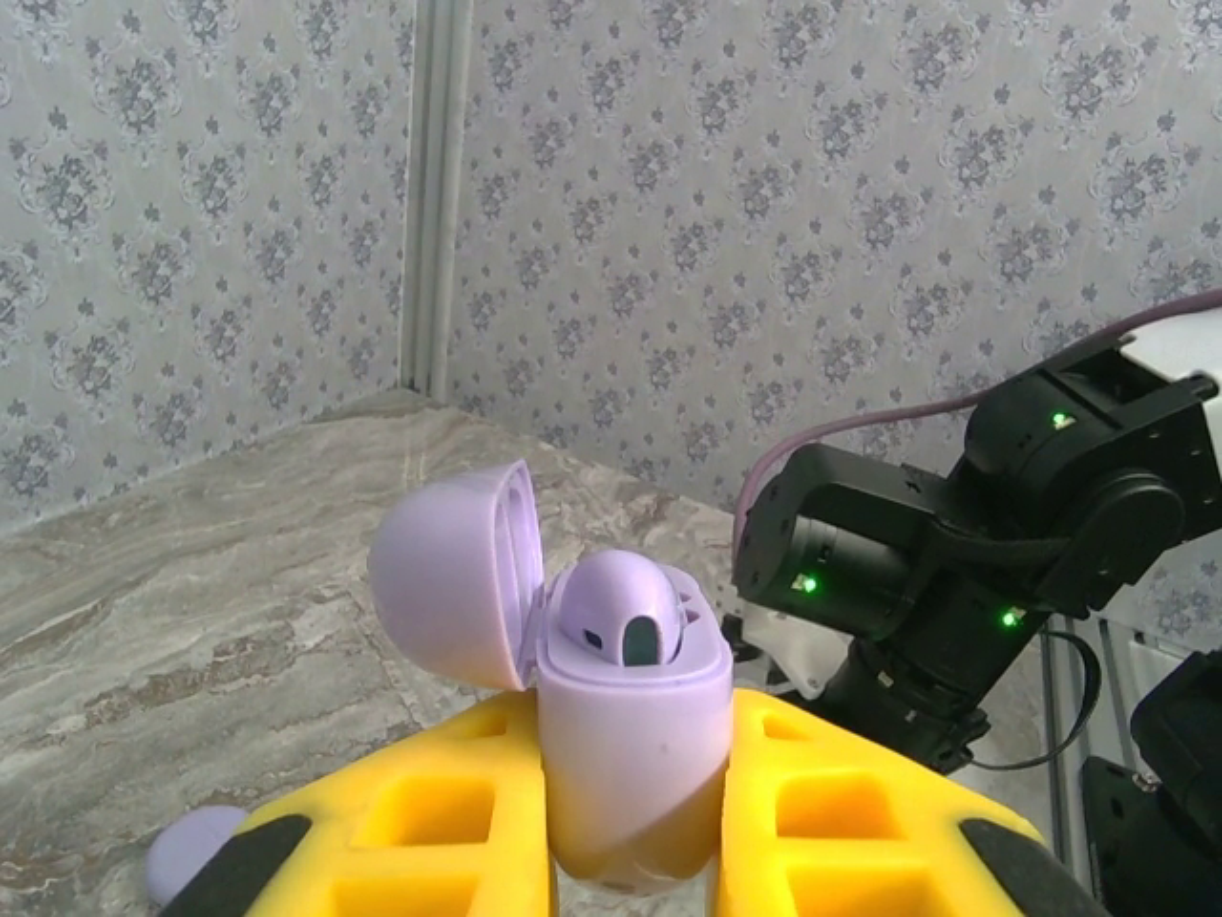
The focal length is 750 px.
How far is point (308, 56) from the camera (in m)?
0.657
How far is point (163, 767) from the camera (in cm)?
39.3
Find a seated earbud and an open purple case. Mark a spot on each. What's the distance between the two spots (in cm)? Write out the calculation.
Seated earbud: at (631, 621), depth ~ 7.1 cm
Open purple case: at (640, 698), depth ~ 6.8 cm
Difference across the image ~ 0.6 cm
Depth difference = 7.1 - 6.8 = 0.3 cm
Distance = sqrt(difference across the image**2 + depth difference**2) = sqrt(0.6**2 + 0.3**2) = 0.7 cm
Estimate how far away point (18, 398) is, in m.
0.533
